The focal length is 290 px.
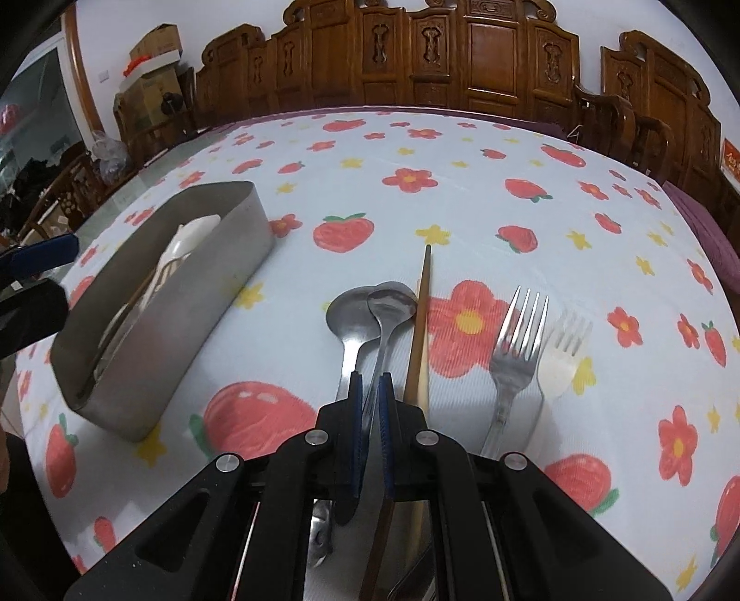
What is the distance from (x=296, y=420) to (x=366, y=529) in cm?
6.5

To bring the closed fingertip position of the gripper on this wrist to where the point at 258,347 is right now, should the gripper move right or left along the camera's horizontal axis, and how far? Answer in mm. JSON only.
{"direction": "left", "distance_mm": 69}

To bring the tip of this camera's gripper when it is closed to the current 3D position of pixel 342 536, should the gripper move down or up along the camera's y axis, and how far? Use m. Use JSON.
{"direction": "down", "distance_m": 0.063}

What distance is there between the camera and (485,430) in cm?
12.1

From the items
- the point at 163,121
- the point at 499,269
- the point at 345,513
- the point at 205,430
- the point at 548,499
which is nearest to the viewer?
the point at 548,499

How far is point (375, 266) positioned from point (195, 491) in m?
0.17

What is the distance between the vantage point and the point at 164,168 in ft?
1.75

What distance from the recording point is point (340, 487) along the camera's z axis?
65mm

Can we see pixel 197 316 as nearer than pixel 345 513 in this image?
No

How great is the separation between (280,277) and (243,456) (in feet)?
0.41

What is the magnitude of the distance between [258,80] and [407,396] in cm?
170.2

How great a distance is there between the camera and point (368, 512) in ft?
0.34

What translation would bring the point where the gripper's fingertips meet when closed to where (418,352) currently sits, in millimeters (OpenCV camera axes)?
(25, -15, 20)

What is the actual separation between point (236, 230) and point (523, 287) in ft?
0.65

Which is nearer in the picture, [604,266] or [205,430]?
[205,430]

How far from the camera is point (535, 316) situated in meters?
0.15

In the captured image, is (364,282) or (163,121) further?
(163,121)

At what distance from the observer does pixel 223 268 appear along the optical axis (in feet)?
0.57

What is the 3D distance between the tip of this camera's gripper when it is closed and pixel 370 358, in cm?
2.4

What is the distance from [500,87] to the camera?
73.7cm

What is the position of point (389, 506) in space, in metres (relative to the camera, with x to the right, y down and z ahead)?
(0.009, 0.086, 0.105)

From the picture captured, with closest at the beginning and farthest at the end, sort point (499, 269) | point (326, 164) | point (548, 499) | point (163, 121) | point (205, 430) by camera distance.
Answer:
point (548, 499), point (205, 430), point (499, 269), point (326, 164), point (163, 121)

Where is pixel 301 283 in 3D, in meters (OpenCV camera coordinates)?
(-0.047, -0.020, 0.194)

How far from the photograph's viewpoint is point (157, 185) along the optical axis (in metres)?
0.44

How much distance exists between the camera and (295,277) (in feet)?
0.65

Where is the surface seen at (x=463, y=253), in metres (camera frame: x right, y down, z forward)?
(0.069, -0.043, 0.196)

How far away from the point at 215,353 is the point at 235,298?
0.05 m
